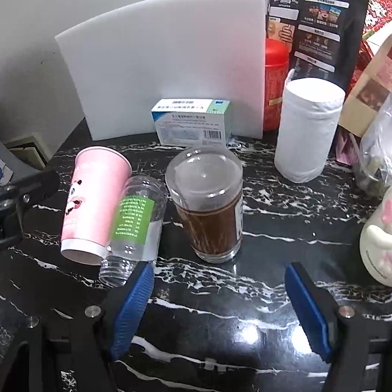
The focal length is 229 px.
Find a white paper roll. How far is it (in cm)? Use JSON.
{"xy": [307, 129], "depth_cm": 24.2}
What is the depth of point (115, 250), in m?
0.209
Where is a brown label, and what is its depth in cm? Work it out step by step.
Pixel: (208, 233)
Opposite edges: (187, 233), (240, 220)
Size in the image = √((240 − 187)² + (233 − 220)²) = 55 px
Real size ≈ 4.9 cm
Depth = focal length × real size ÷ size in the image = 229 × 4.9 ÷ 55 = 20.4 cm
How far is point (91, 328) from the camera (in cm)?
6.4
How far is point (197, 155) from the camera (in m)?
0.184
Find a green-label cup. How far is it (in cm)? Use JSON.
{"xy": [134, 225], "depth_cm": 22.4}
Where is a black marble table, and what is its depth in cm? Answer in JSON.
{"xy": [220, 336], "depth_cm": 20.3}
